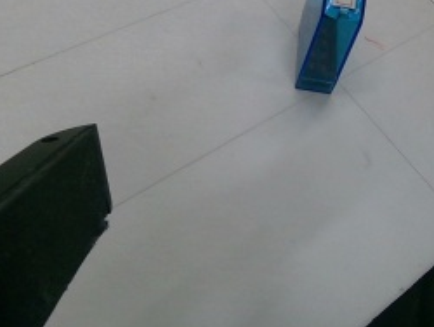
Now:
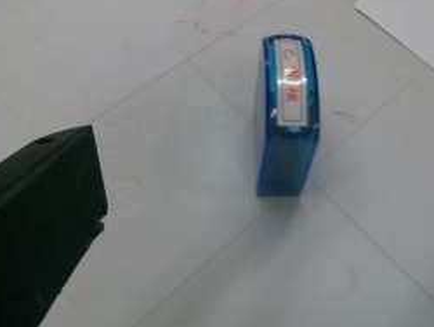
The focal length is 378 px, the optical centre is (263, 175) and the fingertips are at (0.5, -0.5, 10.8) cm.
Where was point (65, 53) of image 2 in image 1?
out of view
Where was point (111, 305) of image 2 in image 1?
[169, 147]
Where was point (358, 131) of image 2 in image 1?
[383, 55]
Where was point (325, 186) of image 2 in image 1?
[352, 91]
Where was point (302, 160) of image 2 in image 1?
[340, 53]
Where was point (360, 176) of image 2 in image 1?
[381, 89]
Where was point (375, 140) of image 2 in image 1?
[397, 64]
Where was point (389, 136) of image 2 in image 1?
[409, 63]
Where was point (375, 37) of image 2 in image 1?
out of view
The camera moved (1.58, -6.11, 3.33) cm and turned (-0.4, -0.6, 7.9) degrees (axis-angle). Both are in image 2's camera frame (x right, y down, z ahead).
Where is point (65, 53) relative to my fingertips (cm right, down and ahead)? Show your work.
In image 1: out of view, so can't triangulate
Estimated depth ≈ 20.2 cm
Right of the camera = (x − centre x) × depth ÷ focal length = (65 − 263) × 20.2 ÷ 378 = -10.6 cm
Down from the camera = (y − centre y) × depth ÷ focal length = (53 − 175) × 20.2 ÷ 378 = -6.5 cm
Offset = (right, down, depth) − fingertips = (-10.6, -6.5, 20.2) − (0.5, -0.5, 10.8) = (-11.1, -6.0, 9.4) cm
Is that point where the fingertips would close? no
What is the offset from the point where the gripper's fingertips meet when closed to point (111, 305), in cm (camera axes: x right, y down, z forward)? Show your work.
In image 1: (169, 147)
Lens distortion: small
With the camera's turn undone = (169, 147) rotated by (0.4, 0.6, -7.9) degrees = (170, 157)
Shift in y = 157 − 305 = -148 px
Pixels from centre = 157 − 175 = -18 px
Depth = (focal length × move down − pixels from centre × move ahead) ÷ shift = (378 × (-6.11) − (-18) × 3.33) ÷ (-148) = (-2309.58 − (-59.94)) ÷ (-148) = -2249.64 ÷ (-148) = 15.2 cm
Right of the camera = (x − centre x) × depth ÷ focal length = (111 − 263) × 15.2 ÷ 378 = -6.1 cm
Down from the camera = (y − centre y) × depth ÷ focal length = (305 − 175) × 15.2 ÷ 378 = 5.2 cm
Offset = (right, down, depth) − fingertips = (-6.1, 5.2, 15.2) − (0.5, -0.5, 10.8) = (-6.6, 5.7, 4.4) cm
Is that point where the fingertips would close? no
